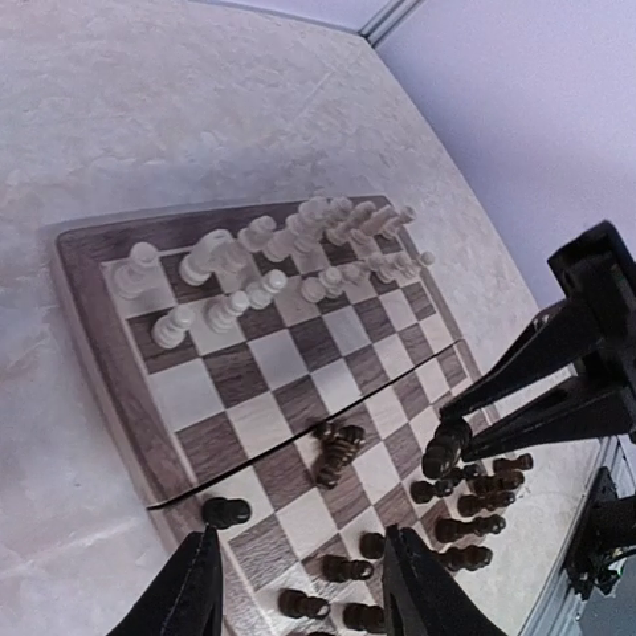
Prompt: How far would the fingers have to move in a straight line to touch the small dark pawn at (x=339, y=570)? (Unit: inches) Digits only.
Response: 5.9

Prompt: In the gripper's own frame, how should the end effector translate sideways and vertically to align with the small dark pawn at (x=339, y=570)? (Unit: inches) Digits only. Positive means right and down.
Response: [0.9, 5.0]

